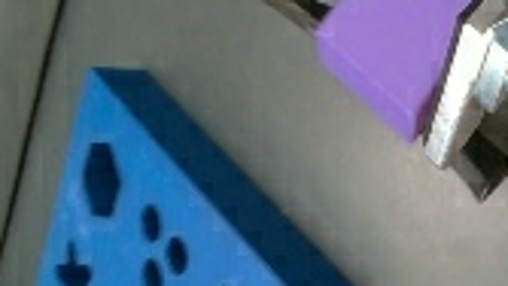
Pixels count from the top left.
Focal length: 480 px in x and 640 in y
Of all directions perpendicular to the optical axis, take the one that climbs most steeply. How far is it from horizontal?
37°

